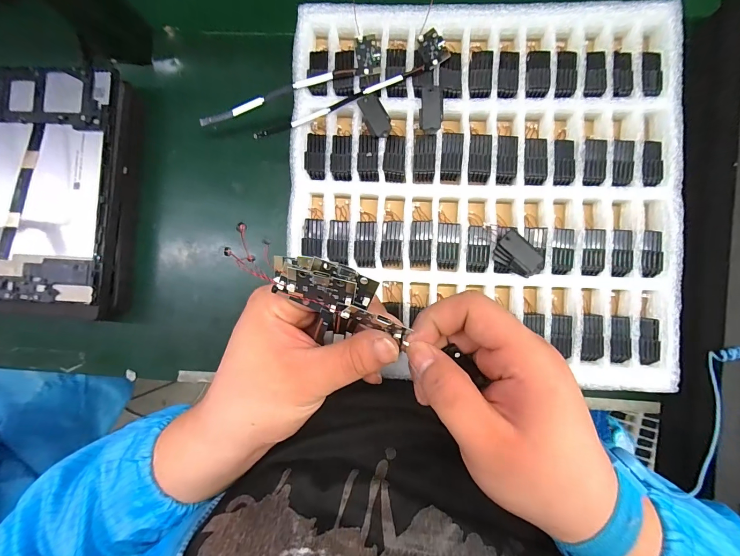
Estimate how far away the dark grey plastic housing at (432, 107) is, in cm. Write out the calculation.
Opposite edges: (431, 86), (431, 134)
Real size ≈ 4.3 cm
Apparent size = 134 - 86 = 48 px
Focal length ≈ 330 px
Depth = focal length · real size / apparent size = 330 · 4.3 / 48 = 29.6 cm
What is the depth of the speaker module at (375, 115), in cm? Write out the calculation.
Opposite edges: (365, 95), (385, 137)
Real size ≈ 4.2 cm
Apparent size = √((385 - 365)² + (137 - 95)²) = 47 px
Depth = focal length · real size / apparent size = 330 · 4.2 / 47 = 29.5 cm
